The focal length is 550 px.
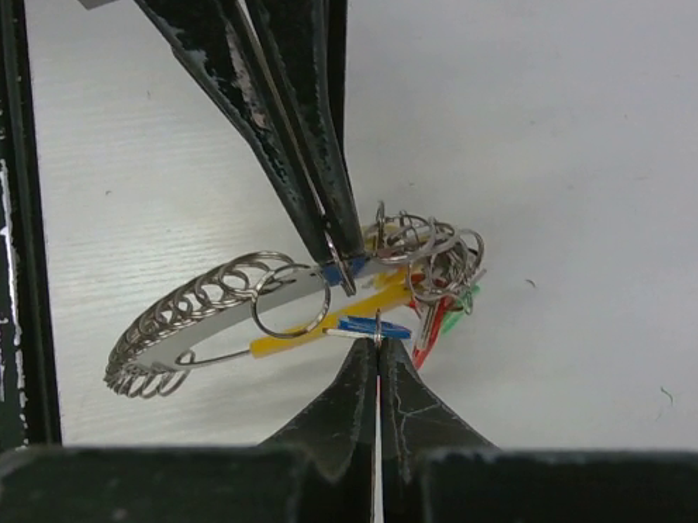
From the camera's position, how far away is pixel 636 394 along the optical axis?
0.277m

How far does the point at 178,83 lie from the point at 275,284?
0.200m

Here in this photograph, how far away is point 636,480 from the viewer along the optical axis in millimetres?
31

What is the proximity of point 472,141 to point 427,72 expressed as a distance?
48 mm

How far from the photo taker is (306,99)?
11.6cm

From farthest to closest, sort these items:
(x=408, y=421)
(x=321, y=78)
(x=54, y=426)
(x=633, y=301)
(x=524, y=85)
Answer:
1. (x=524, y=85)
2. (x=633, y=301)
3. (x=54, y=426)
4. (x=321, y=78)
5. (x=408, y=421)

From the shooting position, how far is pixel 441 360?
10.94 inches

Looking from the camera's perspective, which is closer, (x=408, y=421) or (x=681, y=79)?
(x=408, y=421)

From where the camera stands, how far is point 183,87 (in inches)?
12.08

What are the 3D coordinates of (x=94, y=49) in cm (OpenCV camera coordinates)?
(-13.7, -11.4, 31.0)

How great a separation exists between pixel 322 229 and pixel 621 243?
22.3cm

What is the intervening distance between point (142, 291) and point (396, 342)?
0.604ft

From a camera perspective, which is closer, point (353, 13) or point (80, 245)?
point (80, 245)

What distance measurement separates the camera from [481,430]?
271 mm

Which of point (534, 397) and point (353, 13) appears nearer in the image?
point (534, 397)

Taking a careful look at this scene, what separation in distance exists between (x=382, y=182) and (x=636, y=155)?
14.9cm

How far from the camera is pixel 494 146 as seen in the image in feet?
1.000

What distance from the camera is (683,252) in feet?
0.967

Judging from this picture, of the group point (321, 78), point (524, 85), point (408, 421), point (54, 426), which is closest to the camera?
point (408, 421)

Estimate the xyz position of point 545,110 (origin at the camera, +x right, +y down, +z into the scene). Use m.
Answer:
(0.113, -0.087, 0.311)

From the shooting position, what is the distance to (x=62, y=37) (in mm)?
311

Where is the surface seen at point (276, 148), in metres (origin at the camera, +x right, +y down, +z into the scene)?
(-0.016, -0.025, 0.122)

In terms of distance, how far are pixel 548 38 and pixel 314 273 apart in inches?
9.91
